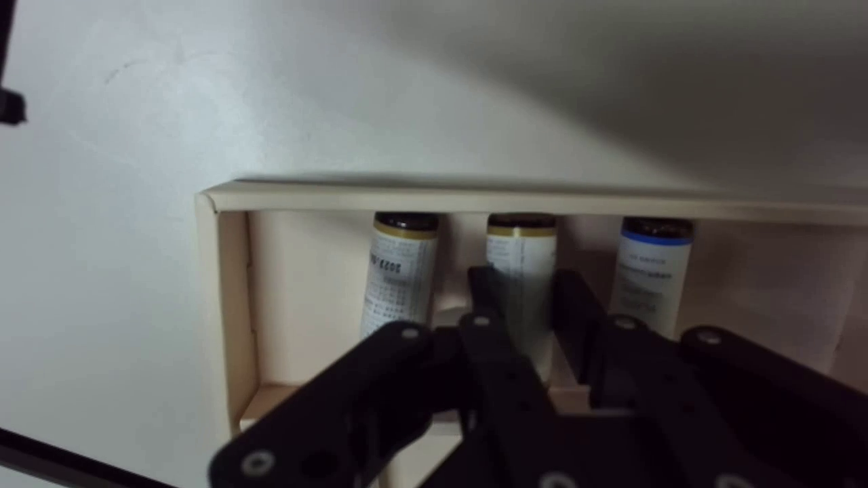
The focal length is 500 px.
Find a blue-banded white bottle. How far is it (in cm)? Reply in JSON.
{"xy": [649, 271], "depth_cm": 17.3}
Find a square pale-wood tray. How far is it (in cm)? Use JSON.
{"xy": [435, 198], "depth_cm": 16.5}
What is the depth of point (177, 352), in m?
0.209
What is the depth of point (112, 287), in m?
0.201
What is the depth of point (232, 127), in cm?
18.4
